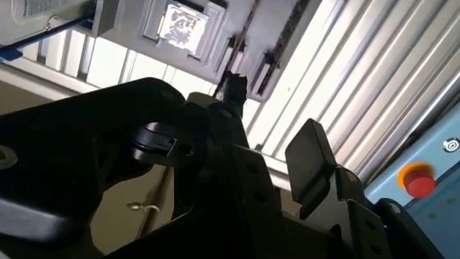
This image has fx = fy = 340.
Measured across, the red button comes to 2.9 centimeters.
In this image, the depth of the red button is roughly 34.0 centimeters.
